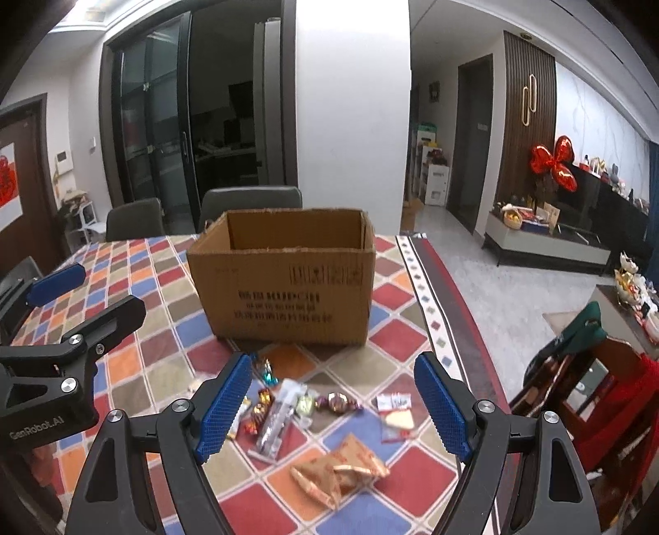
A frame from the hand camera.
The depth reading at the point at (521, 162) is 1.67 metres.
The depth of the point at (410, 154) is 3.43 metres.
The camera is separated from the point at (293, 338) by 0.35 metres.
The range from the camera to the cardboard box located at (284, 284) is 0.29 metres.
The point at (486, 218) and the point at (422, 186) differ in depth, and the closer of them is the point at (486, 218).
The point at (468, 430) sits 0.06 metres from the camera.
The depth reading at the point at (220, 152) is 2.88 metres.
